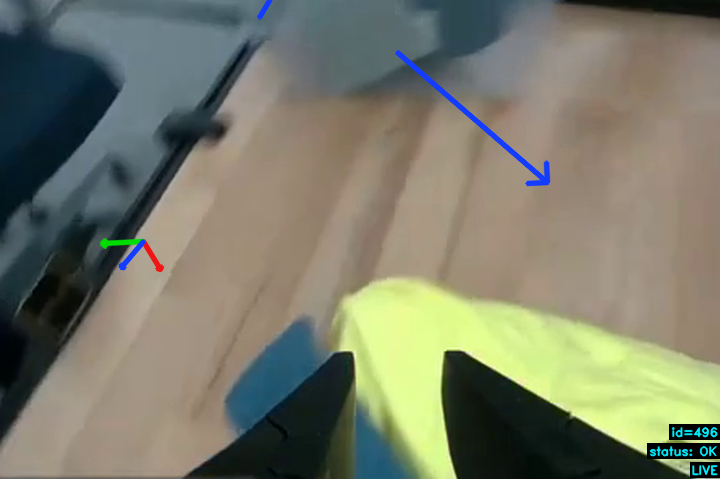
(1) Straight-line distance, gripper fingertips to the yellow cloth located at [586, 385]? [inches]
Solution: 6.5 in
